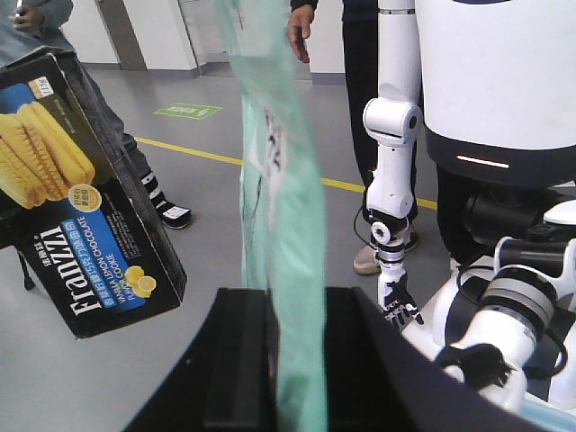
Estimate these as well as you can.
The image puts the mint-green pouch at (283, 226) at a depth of 8.2 cm.
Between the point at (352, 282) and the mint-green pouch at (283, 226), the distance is 162.5 cm.
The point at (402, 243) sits 99.8 cm from the camera.
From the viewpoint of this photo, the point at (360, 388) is 7.8 cm away.
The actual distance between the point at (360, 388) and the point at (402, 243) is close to 95.5 cm.
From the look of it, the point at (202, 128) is 351.5 cm from the camera.
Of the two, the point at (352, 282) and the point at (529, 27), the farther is the point at (352, 282).
